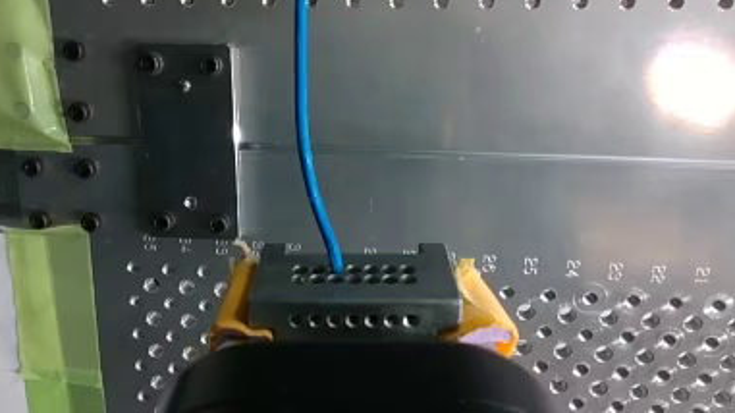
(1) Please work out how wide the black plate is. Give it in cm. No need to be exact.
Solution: Roughly 5 cm.
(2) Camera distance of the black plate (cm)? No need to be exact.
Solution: Roughly 29 cm.
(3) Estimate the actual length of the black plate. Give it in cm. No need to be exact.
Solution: Roughly 10 cm.
